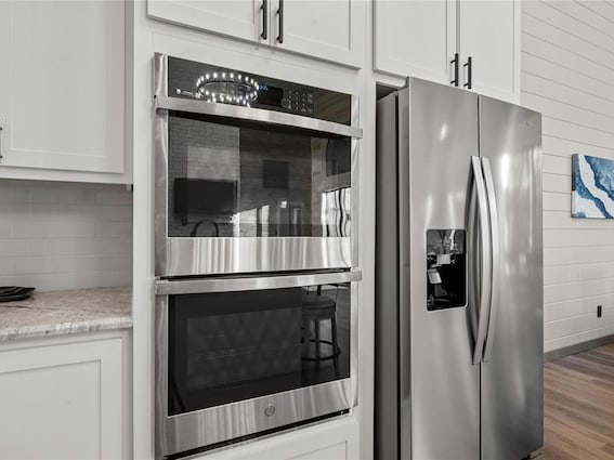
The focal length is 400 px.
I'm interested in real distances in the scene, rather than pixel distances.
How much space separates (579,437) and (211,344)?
225cm

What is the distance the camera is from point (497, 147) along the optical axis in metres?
1.87

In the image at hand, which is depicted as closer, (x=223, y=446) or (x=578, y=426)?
(x=223, y=446)

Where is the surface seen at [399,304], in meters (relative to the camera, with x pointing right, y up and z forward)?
(0.38, -0.31, 1.64)

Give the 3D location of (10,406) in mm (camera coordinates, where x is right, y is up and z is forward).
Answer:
(-859, -511, 1113)

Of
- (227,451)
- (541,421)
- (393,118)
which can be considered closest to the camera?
(227,451)

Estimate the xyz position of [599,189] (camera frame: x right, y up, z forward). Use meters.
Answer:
(2.81, 0.39, 3.91)

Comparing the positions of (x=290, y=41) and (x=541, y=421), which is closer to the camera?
(x=290, y=41)

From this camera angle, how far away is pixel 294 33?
1.47 metres

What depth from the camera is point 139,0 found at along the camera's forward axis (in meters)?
1.22

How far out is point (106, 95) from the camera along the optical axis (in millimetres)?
1495

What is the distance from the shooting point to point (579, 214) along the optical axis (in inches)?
146

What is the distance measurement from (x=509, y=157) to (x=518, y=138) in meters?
0.12

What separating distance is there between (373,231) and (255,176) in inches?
23.1

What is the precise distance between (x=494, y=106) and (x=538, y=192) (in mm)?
531

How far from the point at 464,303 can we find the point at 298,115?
1.07 meters

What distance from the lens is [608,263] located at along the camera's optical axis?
4.10 metres

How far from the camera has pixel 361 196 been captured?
165 cm

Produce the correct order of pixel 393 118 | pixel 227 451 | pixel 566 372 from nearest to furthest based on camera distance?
1. pixel 227 451
2. pixel 393 118
3. pixel 566 372

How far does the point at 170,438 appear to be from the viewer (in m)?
1.24

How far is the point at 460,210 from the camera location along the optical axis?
68.5 inches

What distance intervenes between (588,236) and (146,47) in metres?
4.18
